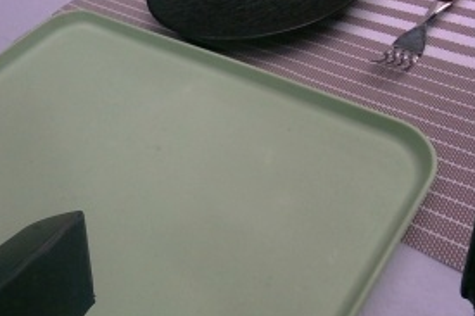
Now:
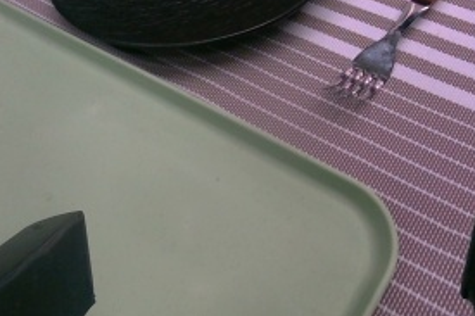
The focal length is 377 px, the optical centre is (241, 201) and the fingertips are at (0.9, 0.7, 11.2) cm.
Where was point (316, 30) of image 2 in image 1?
[359, 26]
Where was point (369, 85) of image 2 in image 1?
[408, 60]
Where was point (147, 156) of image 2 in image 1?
[232, 117]
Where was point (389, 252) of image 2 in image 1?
[429, 171]
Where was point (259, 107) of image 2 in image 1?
[318, 82]
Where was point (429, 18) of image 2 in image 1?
[452, 12]
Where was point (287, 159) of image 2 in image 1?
[344, 112]
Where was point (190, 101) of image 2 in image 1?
[264, 75]
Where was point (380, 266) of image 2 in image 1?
[423, 179]
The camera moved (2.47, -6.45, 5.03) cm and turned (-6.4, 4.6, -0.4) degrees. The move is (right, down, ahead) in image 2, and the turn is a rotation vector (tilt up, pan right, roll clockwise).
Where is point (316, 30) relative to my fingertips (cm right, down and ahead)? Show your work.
Same point in image 1: (359, 26)
Lens distortion: small
Without the rotation = (359, 26) rotated by (6.4, -4.6, 0.4) degrees = (334, -23)
Disparity in y = -23 - 30 = -53 px
Pixels from centre = -23 - 201 = -224 px
Depth = (focal length · move down - pixels from centre · move ahead) / disparity = (377 · (-6.45) - (-224) · 5.03) / (-53) = (-2431.65 - (-1126.72)) / (-53) = -1304.93 / (-53) = 24.6 cm
Right of the camera ≈ 5.0 cm
Down from the camera ≈ -11.2 cm
Offset = (right, down, depth) - fingertips = (5.0, -11.2, 24.6) - (0.9, 0.7, 11.2) = (4.1, -11.9, 13.4) cm
Between the fingers? no
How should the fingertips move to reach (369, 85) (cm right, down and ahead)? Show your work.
Same point in image 1: (408, 60)
Lens distortion: small
Without the rotation = (408, 60) rotated by (6.4, -4.6, 0.4) degrees = (381, 16)
Disparity in y = 16 - 85 = -69 px
Pixels from centre = 16 - 201 = -185 px
Depth = (focal length · move down - pixels from centre · move ahead) / disparity = (377 · (-6.45) - (-185) · 5.03) / (-69) = (-2431.65 - (-930.55)) / (-69) = -1501.1 / (-69) = 21.8 cm
Right of the camera = (x - centre x) · depth / focal length = (369 - 241) · 21.8 / 377 = 7.4 cm
Down from the camera = (y - centre y) · depth / focal length = (85 - 201) · 21.8 / 377 = -6.7 cm
Offset = (right, down, depth) - fingertips = (7.4, -6.7, 21.8) - (0.9, 0.7, 11.2) = (6.5, -7.4, 10.6) cm
Between the fingers? no
